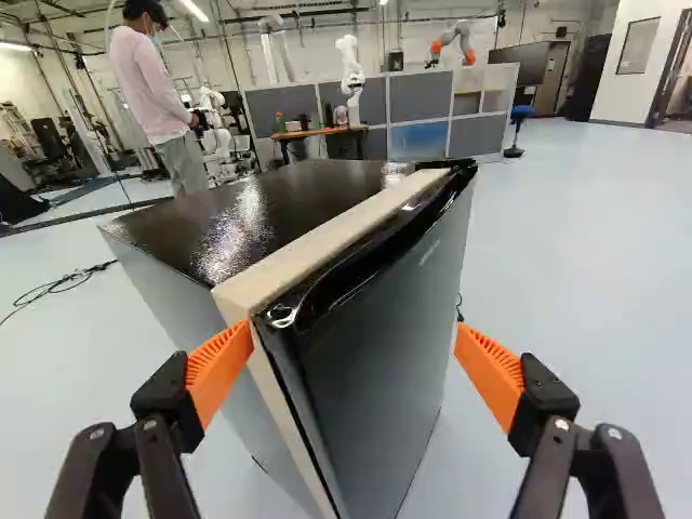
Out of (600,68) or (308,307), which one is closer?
(308,307)

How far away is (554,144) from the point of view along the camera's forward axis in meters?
4.67

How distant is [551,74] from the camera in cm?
709.7

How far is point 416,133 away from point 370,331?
150.46 inches

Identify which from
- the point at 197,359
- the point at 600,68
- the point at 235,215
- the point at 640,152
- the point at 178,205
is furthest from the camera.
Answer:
the point at 600,68

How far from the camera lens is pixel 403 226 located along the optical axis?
0.971ft

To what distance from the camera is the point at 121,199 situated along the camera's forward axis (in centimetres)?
415.7

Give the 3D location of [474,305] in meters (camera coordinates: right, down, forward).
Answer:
(0.605, 0.181, 1.331)

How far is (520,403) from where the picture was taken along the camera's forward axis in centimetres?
11.3

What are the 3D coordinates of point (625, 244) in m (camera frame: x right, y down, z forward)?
(1.783, -0.170, 1.675)

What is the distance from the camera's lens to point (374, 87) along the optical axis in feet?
10.22

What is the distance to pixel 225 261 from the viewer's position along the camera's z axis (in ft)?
0.80

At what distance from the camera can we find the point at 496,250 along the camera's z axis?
1.77m

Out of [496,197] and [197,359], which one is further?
[496,197]

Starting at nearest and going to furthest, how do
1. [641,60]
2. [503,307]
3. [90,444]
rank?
1. [90,444]
2. [503,307]
3. [641,60]

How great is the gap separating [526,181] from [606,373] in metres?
2.67

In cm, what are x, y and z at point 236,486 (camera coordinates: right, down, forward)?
(-35.5, 63.6, 75.1)

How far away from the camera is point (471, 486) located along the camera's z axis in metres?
0.70

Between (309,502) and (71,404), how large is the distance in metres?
1.17

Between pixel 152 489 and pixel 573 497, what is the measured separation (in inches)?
39.77

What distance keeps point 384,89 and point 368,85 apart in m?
0.21

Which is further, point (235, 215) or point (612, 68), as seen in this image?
point (612, 68)

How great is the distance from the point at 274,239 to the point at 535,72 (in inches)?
389.14
